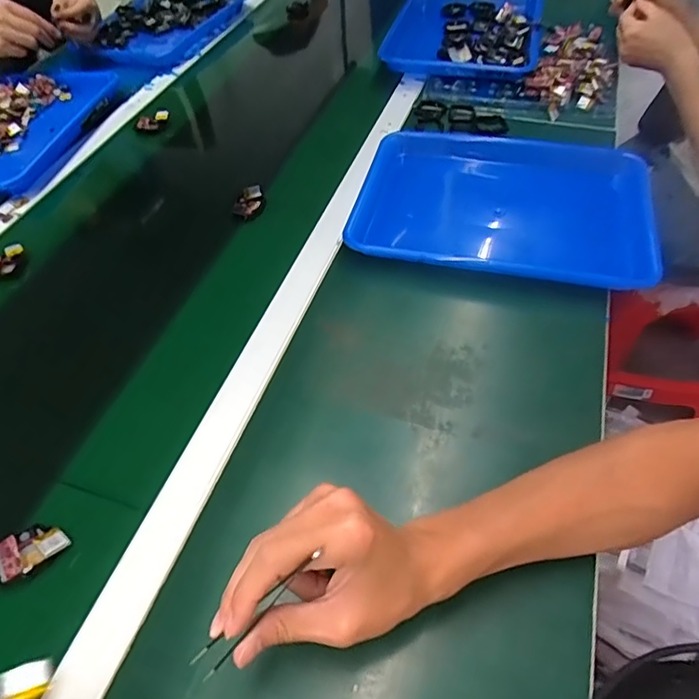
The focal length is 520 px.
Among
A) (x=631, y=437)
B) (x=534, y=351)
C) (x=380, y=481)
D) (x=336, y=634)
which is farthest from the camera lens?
(x=534, y=351)

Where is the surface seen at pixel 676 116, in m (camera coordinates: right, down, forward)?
(0.566, -0.402, 0.902)

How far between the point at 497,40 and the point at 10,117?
80.6 cm

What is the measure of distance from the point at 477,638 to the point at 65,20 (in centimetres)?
108.5

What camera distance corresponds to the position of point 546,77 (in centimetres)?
77.6

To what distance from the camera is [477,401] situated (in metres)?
0.469

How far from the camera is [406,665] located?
349mm

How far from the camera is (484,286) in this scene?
580 mm

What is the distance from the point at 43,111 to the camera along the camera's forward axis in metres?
0.854

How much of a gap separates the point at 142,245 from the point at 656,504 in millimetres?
1298

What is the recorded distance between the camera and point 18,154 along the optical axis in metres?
0.773

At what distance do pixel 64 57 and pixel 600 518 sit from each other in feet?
3.796

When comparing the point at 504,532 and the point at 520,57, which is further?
the point at 520,57

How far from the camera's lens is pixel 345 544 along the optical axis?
0.287 m

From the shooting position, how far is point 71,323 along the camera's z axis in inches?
50.99

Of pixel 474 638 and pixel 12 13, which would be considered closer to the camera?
pixel 474 638

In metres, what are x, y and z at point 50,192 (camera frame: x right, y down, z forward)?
(-0.419, -0.220, 0.725)

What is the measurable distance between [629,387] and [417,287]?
2.678 feet

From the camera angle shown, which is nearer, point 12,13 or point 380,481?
point 380,481

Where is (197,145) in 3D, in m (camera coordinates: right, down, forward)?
(-0.739, -0.990, 2.513)

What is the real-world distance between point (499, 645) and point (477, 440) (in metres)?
0.153

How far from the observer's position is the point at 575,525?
0.353m

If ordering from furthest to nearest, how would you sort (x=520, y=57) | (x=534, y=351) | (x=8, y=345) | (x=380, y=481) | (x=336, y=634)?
(x=8, y=345) > (x=520, y=57) > (x=534, y=351) > (x=380, y=481) > (x=336, y=634)
